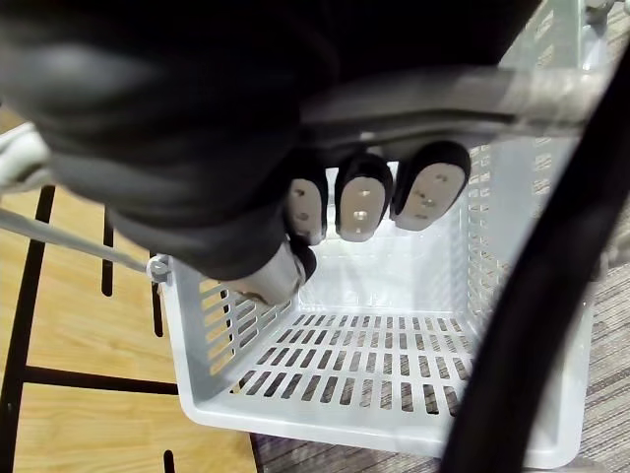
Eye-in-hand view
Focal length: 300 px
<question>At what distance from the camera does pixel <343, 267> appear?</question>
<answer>404 mm</answer>
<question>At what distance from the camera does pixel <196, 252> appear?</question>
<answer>72 mm</answer>
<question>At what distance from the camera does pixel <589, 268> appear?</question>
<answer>63 mm</answer>
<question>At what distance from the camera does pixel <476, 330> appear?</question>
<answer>305 mm</answer>
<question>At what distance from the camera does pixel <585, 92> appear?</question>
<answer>62 mm</answer>
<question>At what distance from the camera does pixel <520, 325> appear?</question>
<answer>69 mm</answer>
